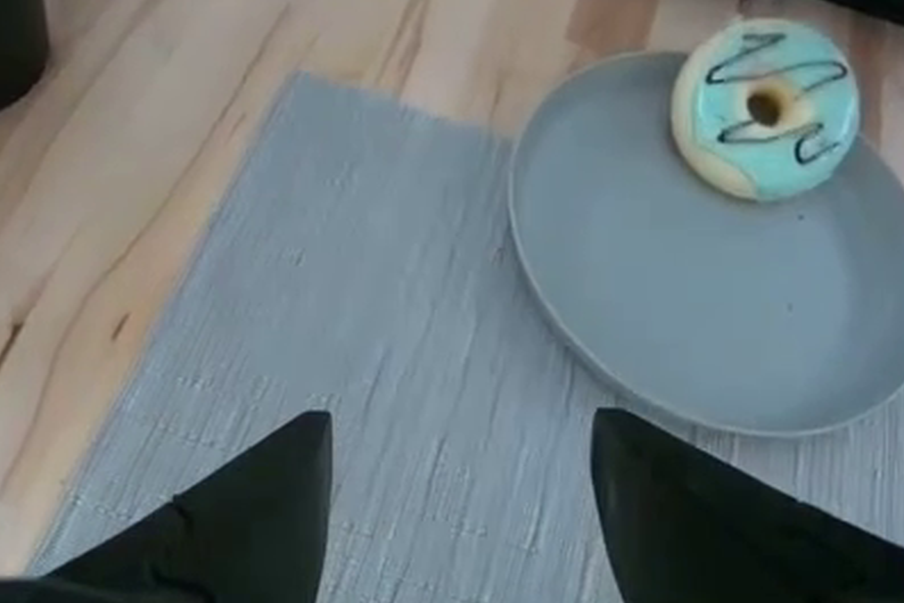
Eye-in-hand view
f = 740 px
Input: Width of the tiny blue donut seen at (763, 103) please. (Unit: centimeters) Reply in plain English.
Output: Around 8.1 cm, I'd say.
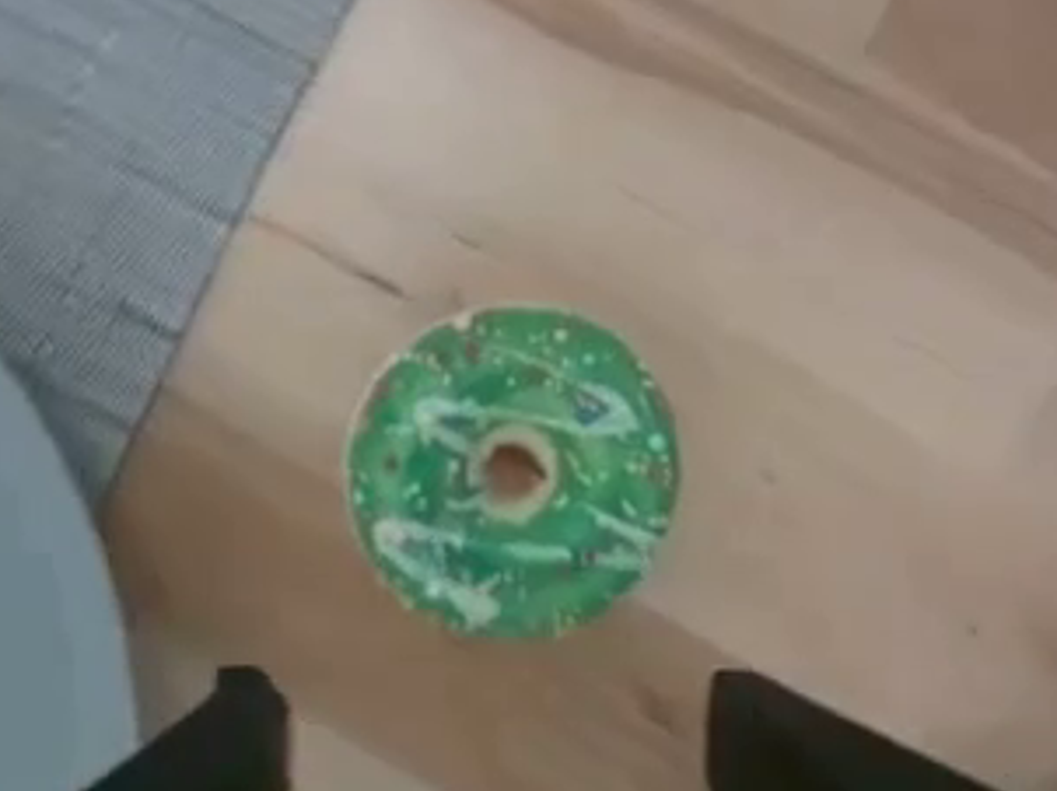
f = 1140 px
Input: Width of the tiny green donut seen at (509, 460) please. (Unit: centimeters) Reply in plain English.
Output: Around 4.7 cm, I'd say.
